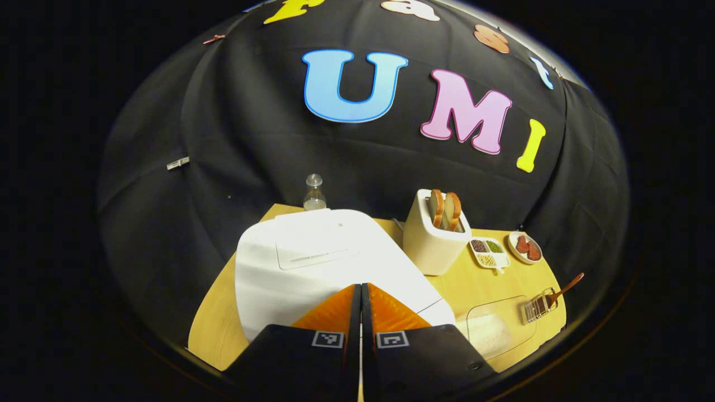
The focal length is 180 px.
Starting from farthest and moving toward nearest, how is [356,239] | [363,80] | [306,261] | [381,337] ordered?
[363,80] → [356,239] → [306,261] → [381,337]

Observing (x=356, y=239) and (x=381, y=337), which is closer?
(x=381, y=337)

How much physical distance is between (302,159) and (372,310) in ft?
1.816

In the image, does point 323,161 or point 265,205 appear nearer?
point 323,161

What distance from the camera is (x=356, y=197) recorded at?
24.81 inches

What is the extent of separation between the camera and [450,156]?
545 mm

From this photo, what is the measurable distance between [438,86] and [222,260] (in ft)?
3.951

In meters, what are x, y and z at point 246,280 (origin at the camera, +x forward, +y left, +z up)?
(0.158, 0.128, -0.098)

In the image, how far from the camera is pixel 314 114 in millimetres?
479

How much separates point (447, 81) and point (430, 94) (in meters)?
0.097

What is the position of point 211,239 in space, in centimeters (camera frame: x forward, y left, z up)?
(60.3, 67.1, -18.1)

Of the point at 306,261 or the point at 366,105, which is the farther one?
the point at 366,105

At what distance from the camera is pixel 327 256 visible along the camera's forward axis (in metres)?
0.212

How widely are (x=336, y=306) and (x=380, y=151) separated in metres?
0.526

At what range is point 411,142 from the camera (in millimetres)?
527

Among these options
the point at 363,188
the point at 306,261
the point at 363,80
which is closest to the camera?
the point at 306,261

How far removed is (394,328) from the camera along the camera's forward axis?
0.075m

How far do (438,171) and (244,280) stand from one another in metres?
0.634

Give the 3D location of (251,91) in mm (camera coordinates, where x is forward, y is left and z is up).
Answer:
(402, 358, 431)

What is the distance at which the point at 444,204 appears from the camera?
0.415 metres

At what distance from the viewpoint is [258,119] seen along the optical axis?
1.517 ft

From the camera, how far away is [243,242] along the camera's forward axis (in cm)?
20.7

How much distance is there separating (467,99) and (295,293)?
28.77 inches
